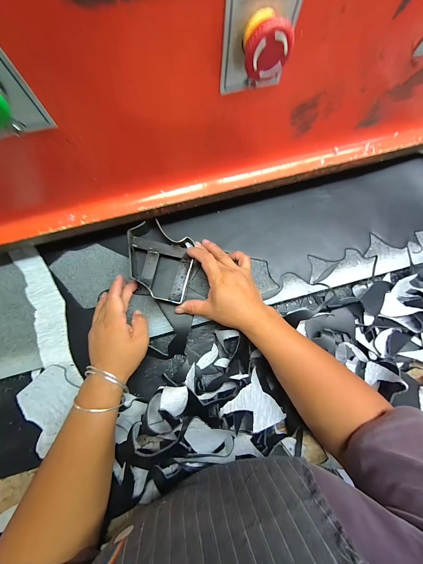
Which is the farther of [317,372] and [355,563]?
[317,372]

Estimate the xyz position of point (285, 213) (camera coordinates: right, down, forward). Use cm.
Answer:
(13.4, -12.6, 40.5)

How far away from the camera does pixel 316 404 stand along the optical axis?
27.7 centimetres

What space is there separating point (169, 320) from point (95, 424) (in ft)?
0.526

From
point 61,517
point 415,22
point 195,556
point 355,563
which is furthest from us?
point 61,517

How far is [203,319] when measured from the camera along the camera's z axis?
36.2 centimetres

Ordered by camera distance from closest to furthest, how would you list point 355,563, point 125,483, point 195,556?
point 355,563 → point 195,556 → point 125,483

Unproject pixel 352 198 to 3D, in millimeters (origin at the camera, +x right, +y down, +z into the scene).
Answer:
(257, -151, 404)

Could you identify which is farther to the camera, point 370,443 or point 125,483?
point 125,483

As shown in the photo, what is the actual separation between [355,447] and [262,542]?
150mm

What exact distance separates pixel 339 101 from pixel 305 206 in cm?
16.1

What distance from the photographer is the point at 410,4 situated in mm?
188

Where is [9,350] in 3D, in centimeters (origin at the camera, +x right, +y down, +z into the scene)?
(-30.9, 10.5, 34.0)

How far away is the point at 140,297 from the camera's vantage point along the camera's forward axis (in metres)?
0.365

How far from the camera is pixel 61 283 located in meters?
0.363

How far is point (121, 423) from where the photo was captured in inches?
12.98

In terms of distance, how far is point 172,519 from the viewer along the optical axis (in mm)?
187

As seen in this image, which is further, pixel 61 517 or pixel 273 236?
pixel 273 236

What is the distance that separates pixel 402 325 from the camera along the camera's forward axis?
38.3cm

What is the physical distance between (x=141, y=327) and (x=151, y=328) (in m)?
0.036

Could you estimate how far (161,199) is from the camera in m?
0.324

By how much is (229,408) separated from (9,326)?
0.358 metres

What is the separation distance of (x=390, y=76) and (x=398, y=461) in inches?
15.69
